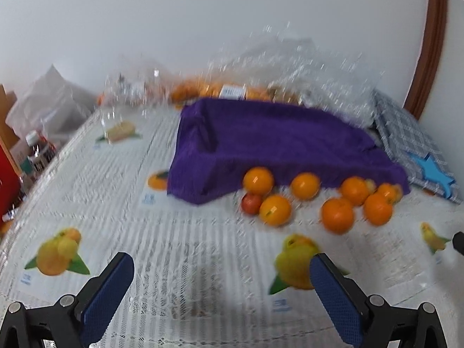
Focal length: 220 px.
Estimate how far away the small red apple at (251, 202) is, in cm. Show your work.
Actual size ≈ 2.2 cm
Endpoints: (247, 214), (254, 194)
Size in pixels = √((254 - 247)² + (214 - 194)²) = 21 px
Distance = focal length · actual size / size in pixels = 220 · 2.2 / 21 = 23.0 cm
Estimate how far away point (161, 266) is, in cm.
17.6
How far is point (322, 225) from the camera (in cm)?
22.1
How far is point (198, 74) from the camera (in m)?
0.469
